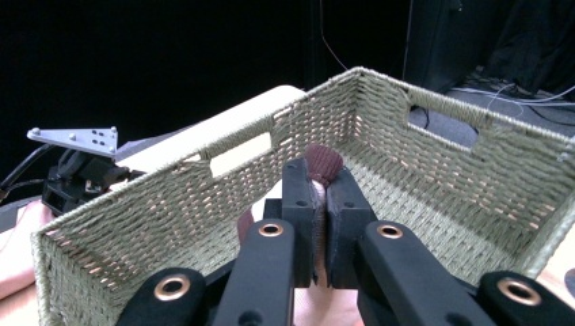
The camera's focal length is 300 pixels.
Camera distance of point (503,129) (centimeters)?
About 27.2 cm.

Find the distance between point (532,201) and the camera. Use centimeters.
About 28.3 cm.

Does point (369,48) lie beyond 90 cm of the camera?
Yes.

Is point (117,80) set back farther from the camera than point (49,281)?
Yes.

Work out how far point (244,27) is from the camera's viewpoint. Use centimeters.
About 129.7 cm.

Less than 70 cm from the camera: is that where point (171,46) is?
No.

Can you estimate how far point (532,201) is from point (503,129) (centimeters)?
About 7.8 cm.

